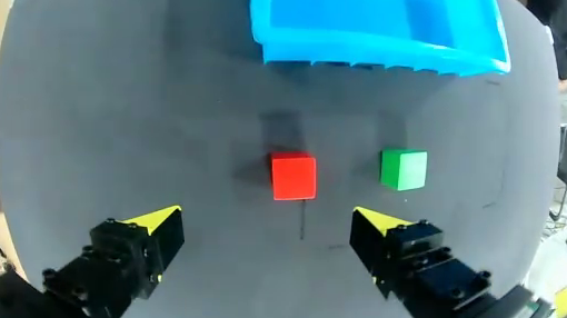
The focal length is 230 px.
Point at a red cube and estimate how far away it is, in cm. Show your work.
Pixel: (295, 176)
Opposite edges: (270, 176), (317, 176)
Span in pixels = 317 - 270 = 47 px
Physical span ≈ 3.2 cm
Depth = focal length · physical span / span in pixels = 230 · 3.2 / 47 = 15.7 cm
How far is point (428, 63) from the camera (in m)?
0.16
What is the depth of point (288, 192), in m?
0.15
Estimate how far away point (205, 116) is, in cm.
18.1
